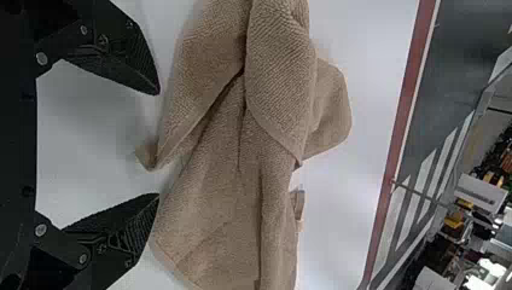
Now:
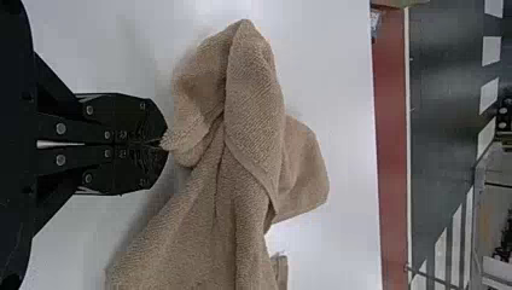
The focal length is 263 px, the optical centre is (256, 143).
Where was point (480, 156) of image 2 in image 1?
[492, 80]
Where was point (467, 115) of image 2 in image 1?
[493, 33]
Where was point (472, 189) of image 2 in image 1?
[473, 113]
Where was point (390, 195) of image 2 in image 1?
hidden
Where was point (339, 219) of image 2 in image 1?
[354, 154]
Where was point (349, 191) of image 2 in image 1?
[368, 128]
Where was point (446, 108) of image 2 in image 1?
[474, 24]
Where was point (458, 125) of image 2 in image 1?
[481, 44]
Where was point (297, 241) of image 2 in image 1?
[314, 175]
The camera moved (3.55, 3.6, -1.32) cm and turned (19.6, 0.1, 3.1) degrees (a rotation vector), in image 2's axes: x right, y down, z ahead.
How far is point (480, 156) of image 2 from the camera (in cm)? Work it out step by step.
Match in image 1: (492, 80)
Lens distortion: small
Without the rotation = (492, 80) rotated by (-19.6, -0.1, -3.1) degrees = (483, 159)
Parallax in x = 483 - 480 = 3 px, too small to triangulate
Estimated depth ≈ 549.9 cm
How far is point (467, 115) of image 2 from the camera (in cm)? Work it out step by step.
Match in image 1: (493, 33)
Lens distortion: small
Without the rotation = (493, 33) rotated by (-19.6, -0.1, -3.1) degrees = (469, 118)
Parallax in y = 118 - 115 = 3 px, too small to triangulate
Estimated depth ≈ 453.3 cm
